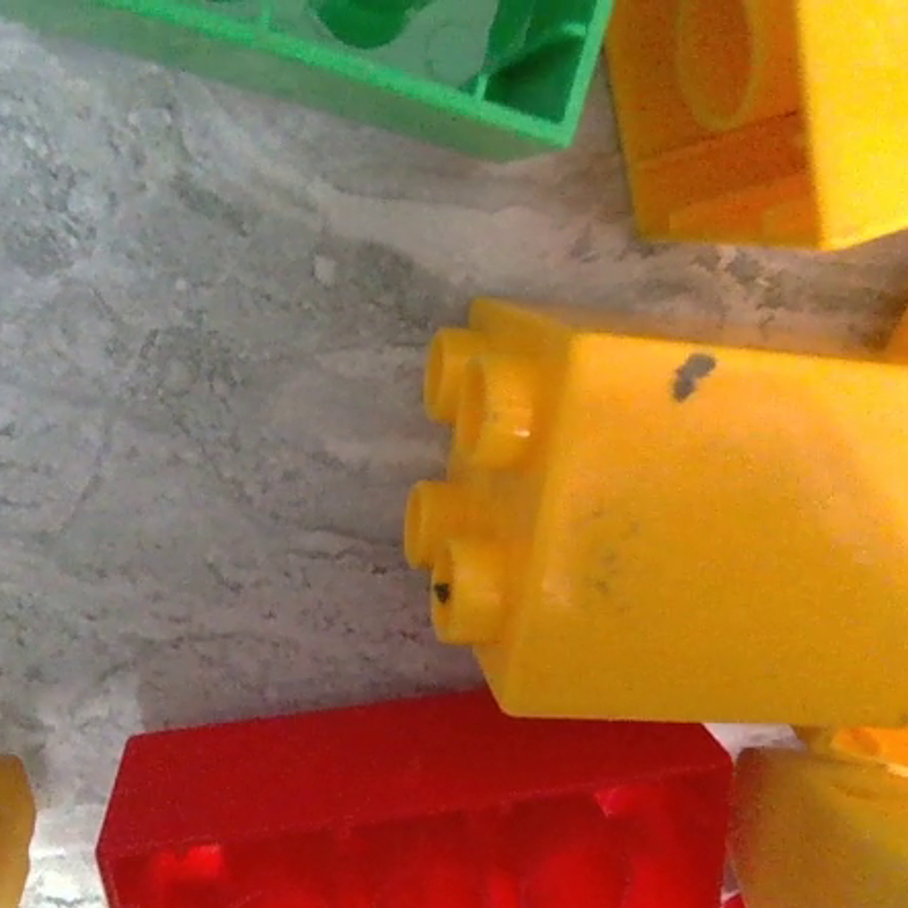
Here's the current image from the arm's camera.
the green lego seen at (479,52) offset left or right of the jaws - 1.0 cm to the right
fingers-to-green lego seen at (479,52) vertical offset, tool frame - 7.7 cm up
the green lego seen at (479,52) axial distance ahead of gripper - 2.1 cm
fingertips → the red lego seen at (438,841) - 1.2 cm
